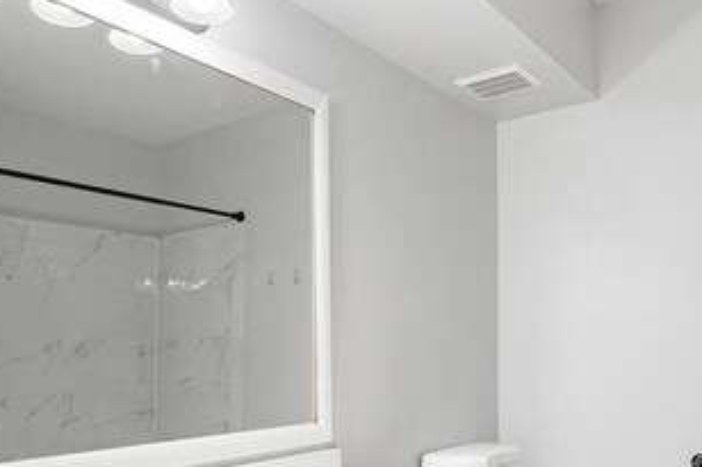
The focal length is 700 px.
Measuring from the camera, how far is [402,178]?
239 centimetres

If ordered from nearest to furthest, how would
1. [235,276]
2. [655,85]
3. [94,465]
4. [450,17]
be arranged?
[94,465] → [235,276] → [450,17] → [655,85]

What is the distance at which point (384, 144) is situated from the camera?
7.64ft

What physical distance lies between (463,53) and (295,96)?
0.66 meters

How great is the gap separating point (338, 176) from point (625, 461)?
4.92 ft

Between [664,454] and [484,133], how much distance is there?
1398 mm

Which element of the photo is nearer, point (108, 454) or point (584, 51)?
point (108, 454)

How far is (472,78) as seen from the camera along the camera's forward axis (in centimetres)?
255

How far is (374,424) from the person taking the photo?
7.00 ft

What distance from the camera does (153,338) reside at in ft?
5.16

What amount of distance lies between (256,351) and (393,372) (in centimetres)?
59

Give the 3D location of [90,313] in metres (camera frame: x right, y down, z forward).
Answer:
(-0.55, 0.17, 1.46)

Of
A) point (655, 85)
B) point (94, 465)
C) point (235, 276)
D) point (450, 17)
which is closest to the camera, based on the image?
point (94, 465)

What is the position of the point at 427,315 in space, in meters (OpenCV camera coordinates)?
(0.26, 0.29, 2.43)

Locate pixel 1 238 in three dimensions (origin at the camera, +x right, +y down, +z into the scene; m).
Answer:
(-0.68, 0.01, 1.35)

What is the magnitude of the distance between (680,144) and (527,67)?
0.63m

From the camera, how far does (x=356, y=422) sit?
6.76 ft

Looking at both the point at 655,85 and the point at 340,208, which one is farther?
the point at 655,85

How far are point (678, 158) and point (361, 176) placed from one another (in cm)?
119

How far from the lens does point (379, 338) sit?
7.18ft

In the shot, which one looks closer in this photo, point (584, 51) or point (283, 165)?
point (283, 165)

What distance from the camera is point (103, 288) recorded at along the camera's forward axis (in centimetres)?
150

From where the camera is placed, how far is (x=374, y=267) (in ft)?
7.26
